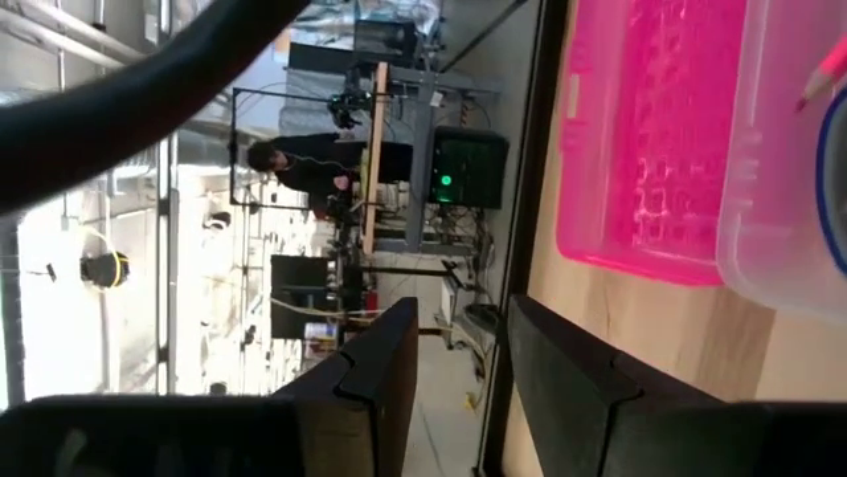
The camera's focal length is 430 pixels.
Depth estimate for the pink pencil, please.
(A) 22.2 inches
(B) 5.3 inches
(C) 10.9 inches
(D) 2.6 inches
B

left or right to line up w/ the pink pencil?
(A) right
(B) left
A

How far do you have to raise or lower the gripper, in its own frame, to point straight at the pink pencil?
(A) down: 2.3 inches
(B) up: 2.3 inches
B

